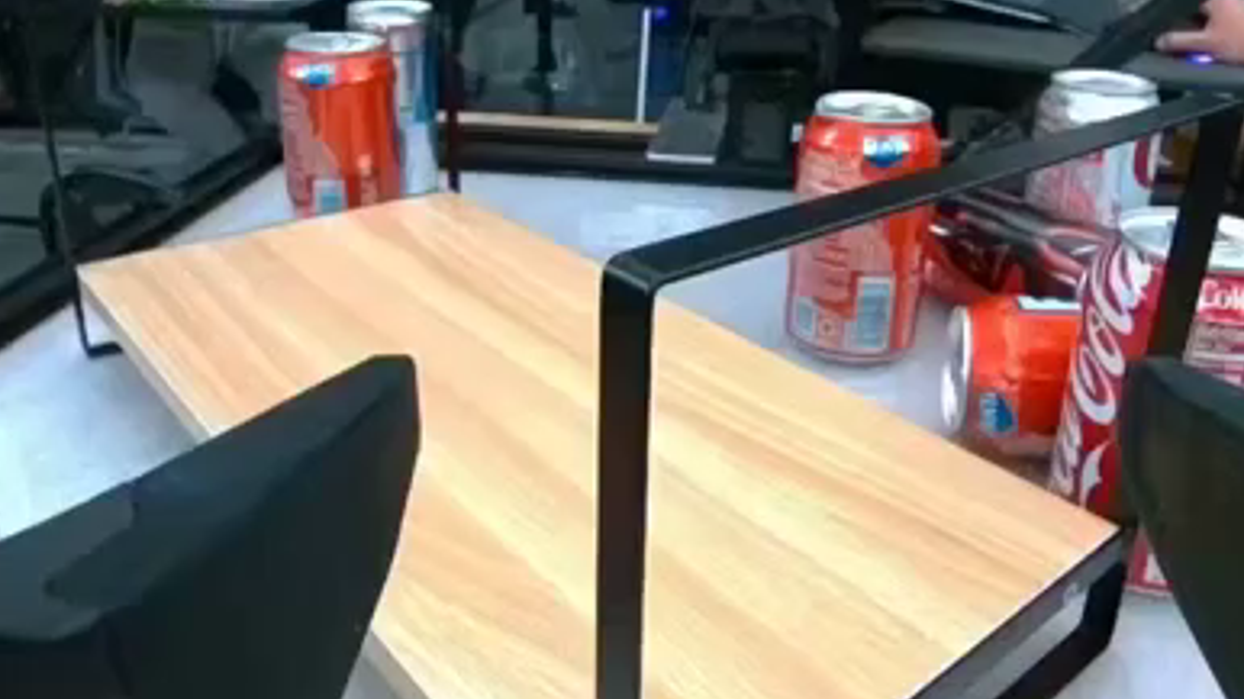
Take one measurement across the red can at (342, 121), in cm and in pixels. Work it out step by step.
Real size ≈ 6.2 cm
Edges: (281, 126), (393, 118)
Size in pixels = √((393 - 281)² + (126 - 118)²) = 112 px
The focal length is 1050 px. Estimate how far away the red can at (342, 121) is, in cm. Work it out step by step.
Distance from the camera = focal length · real size / size in pixels = 1050 · 6.2 / 112 = 58.1 cm
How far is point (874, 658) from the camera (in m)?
0.272
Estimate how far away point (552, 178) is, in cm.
76.8
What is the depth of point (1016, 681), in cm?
31.5
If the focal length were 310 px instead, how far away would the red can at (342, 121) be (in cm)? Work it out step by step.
Distance from the camera = focal length · real size / size in pixels = 310 · 6.2 / 112 = 17.2 cm
